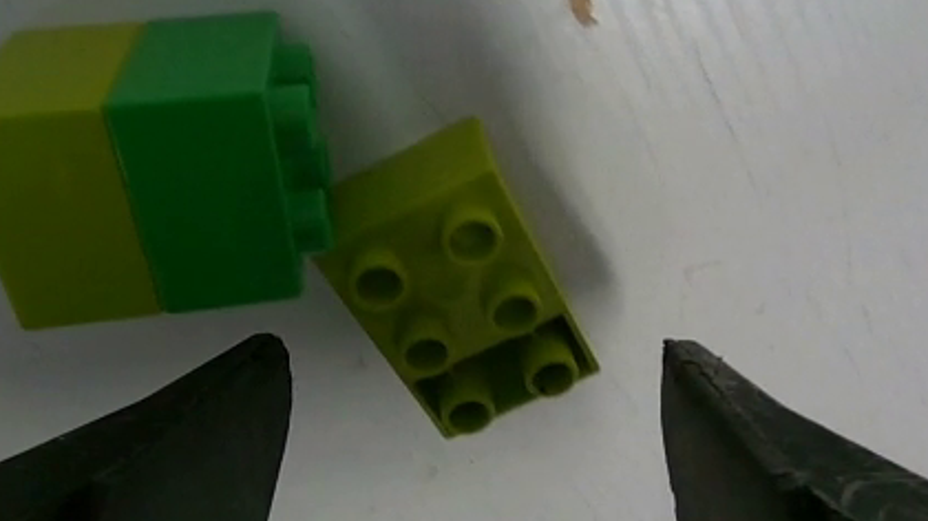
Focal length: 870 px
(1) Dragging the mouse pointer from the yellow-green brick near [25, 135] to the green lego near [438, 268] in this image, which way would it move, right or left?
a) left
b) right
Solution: b) right
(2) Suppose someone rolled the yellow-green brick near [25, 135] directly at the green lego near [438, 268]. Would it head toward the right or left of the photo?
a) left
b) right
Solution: b) right
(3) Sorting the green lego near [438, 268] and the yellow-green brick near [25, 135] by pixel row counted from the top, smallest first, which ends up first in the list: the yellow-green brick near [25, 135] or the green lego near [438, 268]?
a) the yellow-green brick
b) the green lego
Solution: a) the yellow-green brick
